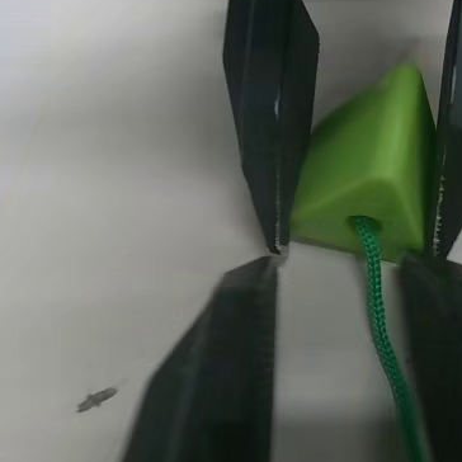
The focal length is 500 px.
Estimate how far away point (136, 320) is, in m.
0.101
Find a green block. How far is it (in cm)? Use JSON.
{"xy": [368, 150], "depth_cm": 9.4}
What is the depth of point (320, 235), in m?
0.105
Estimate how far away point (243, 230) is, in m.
0.111
